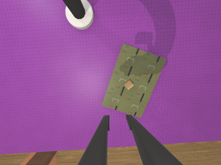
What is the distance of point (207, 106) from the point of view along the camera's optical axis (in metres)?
0.368

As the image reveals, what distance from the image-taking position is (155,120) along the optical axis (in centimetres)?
37.7

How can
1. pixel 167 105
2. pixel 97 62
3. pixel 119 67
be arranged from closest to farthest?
pixel 119 67 < pixel 97 62 < pixel 167 105

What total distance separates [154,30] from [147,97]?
0.243 metres

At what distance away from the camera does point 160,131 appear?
385mm

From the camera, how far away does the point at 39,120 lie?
37.3cm

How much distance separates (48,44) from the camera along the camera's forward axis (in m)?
0.324

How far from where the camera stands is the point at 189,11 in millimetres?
309

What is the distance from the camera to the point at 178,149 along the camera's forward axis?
1.494 m

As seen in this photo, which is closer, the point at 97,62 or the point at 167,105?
the point at 97,62

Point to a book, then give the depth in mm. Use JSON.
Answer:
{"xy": [140, 76], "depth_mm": 315}

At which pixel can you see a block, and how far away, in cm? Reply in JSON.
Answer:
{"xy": [128, 84], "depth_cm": 29.7}

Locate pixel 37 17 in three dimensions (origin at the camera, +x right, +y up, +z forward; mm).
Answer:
(-253, 227, 309)

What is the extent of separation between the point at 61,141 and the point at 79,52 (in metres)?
0.388

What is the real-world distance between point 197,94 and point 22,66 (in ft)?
2.263

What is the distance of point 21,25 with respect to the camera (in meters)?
0.314

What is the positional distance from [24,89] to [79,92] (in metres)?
0.215

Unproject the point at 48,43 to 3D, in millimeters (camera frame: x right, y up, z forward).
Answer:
(-226, 141, 324)

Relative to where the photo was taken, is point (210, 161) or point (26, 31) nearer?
point (26, 31)
